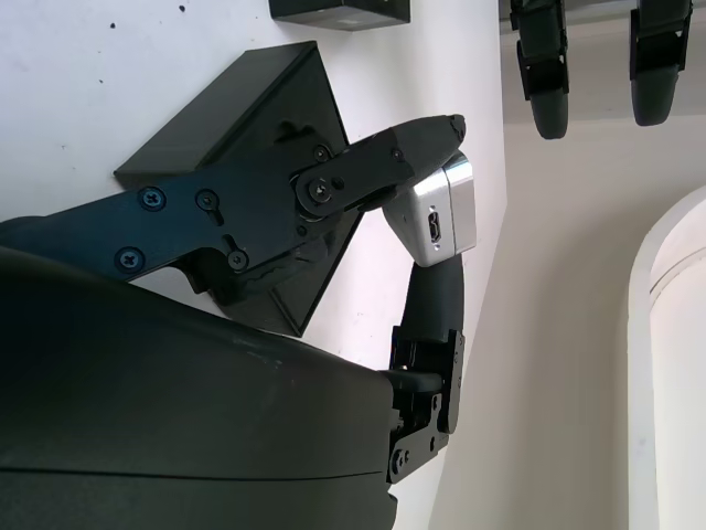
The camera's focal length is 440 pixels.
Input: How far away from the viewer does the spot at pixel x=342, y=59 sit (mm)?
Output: 271
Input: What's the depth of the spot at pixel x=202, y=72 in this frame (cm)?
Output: 17.3
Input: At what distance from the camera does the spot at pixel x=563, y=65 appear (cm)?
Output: 27.4
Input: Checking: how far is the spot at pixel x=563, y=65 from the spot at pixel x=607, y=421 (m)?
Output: 0.661
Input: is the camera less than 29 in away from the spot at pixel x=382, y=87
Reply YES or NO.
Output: YES
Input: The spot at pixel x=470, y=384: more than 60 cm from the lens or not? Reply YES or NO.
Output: YES
